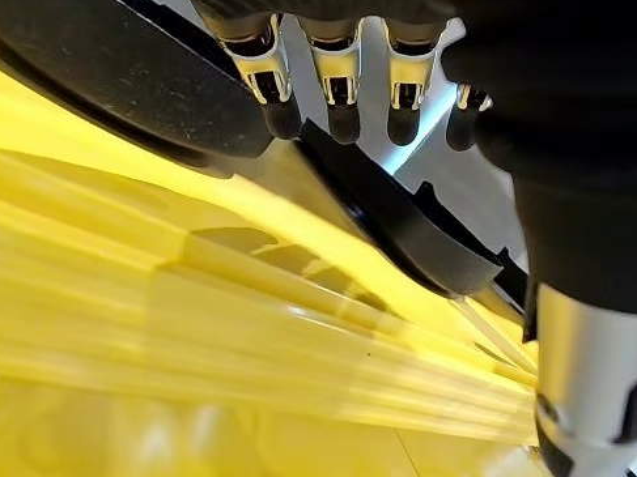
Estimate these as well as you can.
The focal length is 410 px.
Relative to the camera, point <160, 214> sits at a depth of 11.6 centimeters.
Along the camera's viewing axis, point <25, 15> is 14.9 centimeters out.
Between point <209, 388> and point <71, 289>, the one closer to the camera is point <71, 289>.
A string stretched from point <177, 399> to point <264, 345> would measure 2.8 centimeters.
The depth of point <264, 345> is 12.2 centimeters.
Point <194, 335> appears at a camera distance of 11.2 centimeters.
